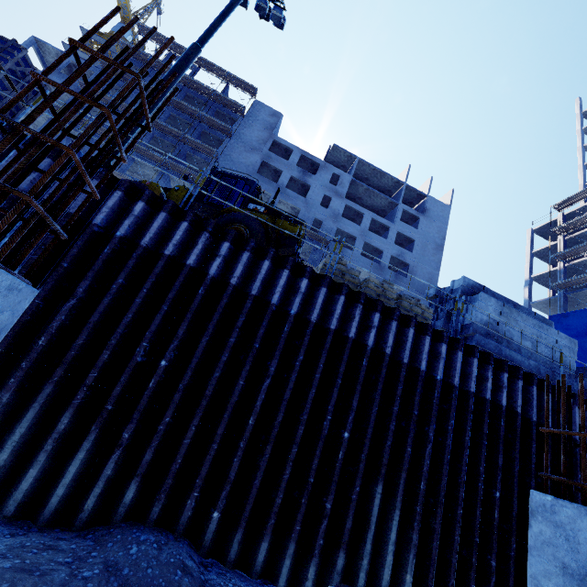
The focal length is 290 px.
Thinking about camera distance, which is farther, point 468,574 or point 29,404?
point 468,574

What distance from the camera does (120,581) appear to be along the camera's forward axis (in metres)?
3.88

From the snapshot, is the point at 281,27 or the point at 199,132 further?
the point at 199,132

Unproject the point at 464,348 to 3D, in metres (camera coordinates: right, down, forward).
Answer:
(4.60, 1.47, 7.89)

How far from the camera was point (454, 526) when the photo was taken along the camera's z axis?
20.6 ft

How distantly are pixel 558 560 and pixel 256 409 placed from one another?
178 inches

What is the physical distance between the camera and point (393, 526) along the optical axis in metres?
5.91

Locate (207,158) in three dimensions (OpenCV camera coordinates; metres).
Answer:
(-10.17, -16.05, 34.81)

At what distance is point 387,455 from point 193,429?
4.09m

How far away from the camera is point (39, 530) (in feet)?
14.4

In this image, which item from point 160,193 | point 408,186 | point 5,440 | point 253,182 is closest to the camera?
point 5,440

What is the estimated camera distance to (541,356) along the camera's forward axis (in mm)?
9359

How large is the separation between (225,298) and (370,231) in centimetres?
3517

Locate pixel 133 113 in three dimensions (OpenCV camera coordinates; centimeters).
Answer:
(-140, -157, 256)

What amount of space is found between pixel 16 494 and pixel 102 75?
19.5 feet

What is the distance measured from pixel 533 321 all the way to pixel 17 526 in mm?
13420

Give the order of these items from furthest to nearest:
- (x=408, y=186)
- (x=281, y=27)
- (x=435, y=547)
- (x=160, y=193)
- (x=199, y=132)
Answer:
(x=408, y=186) → (x=199, y=132) → (x=281, y=27) → (x=160, y=193) → (x=435, y=547)

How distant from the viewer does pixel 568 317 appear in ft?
99.1

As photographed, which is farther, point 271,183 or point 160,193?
point 271,183

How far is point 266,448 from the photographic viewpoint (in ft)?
18.6

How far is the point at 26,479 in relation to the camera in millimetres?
4586

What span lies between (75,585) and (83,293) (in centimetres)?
432

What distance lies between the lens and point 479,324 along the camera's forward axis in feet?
27.8
